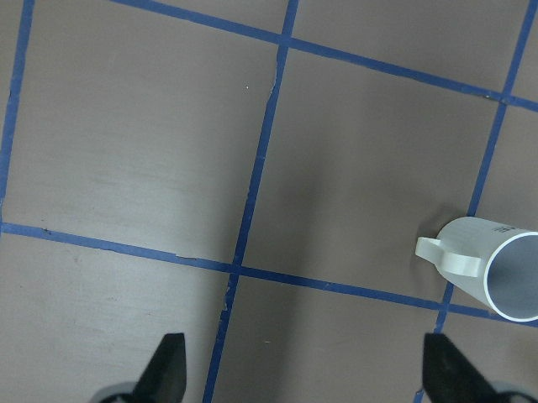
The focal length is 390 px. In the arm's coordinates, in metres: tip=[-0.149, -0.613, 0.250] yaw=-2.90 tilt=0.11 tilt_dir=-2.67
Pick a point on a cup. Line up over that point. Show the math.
Cup: pixel (488, 258)
Spot straight below the gripper: (259, 238)
Gap right in the image ~ 0.192 m
Gap up in the image ~ -0.010 m
Image right, in the arm's axes = (cos(yaw), sin(yaw)) = (cos(-2.90), sin(-2.90)) = (-0.971, -0.239)
Image up, in the arm's axes = (-sin(yaw), cos(yaw)) = (0.239, -0.971)
Move = gap right * image right + gap up * image up = 0.192 * (-0.971, -0.239) + (-0.010) * (0.239, -0.971) = (-0.189, -0.036) m
Goal = tip + move = (-0.149, -0.613) + (-0.189, -0.036) = (-0.338, -0.649) m
Length of the move = sqrt((-0.189)**2 + (-0.036)**2) = 0.192 m
Already lined up (within 0.02 m)? 0.192 >= 0.02, so no
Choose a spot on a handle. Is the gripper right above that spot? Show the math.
Handle: pixel (455, 264)
Spot straight below the gripper: (259, 238)
Gap right in the image ~ 0.168 m
Gap up in the image ~ -0.017 m
Image right, in the arm's axes = (cos(yaw), sin(yaw)) = (cos(-2.90), sin(-2.90)) = (-0.971, -0.239)
Image up, in the arm's axes = (-sin(yaw), cos(yaw)) = (0.239, -0.971)
Move = gap right * image right + gap up * image up = 0.168 * (-0.971, -0.239) + (-0.017) * (0.239, -0.971) = (-0.167, -0.024) m
Goal = tip + move = (-0.149, -0.613) + (-0.167, -0.024) = (-0.316, -0.637) m
Length of the move = sqrt((-0.167)**2 + (-0.024)**2) = 0.169 m
Lined up (within 0.02 m)? 0.169 >= 0.02, so no
